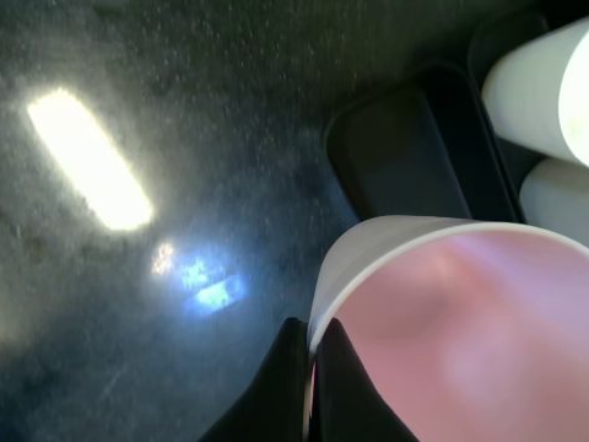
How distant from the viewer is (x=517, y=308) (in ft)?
0.403

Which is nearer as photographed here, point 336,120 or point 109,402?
point 336,120

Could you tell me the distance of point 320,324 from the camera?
0.082 metres

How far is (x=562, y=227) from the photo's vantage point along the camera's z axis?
0.231 metres

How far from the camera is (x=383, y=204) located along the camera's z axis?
0.270 meters

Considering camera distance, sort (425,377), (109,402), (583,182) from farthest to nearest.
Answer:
(109,402), (583,182), (425,377)

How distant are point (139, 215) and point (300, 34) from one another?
0.148 m

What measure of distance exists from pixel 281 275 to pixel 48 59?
0.190 meters

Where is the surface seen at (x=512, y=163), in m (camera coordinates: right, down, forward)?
(0.148, -0.039, 0.271)

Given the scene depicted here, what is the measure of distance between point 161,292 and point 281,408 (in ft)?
0.714

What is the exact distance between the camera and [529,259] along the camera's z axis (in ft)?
0.347

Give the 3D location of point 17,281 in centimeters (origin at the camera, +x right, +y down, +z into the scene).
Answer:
(-17.4, 3.8, 24.6)

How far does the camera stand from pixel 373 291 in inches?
5.94

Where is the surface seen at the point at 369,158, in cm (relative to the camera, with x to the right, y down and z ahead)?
(5.0, -4.1, 26.2)

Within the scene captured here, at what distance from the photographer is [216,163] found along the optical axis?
249mm

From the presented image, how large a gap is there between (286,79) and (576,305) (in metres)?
0.194

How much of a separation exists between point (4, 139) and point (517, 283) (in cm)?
26.6

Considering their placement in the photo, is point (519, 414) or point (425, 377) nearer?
point (519, 414)

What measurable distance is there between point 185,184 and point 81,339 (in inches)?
4.95

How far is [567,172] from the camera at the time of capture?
0.239 m

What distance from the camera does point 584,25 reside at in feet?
0.602

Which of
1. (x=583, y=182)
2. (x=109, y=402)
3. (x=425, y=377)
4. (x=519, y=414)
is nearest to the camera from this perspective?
(x=519, y=414)

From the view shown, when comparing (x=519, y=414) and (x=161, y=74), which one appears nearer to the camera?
(x=519, y=414)
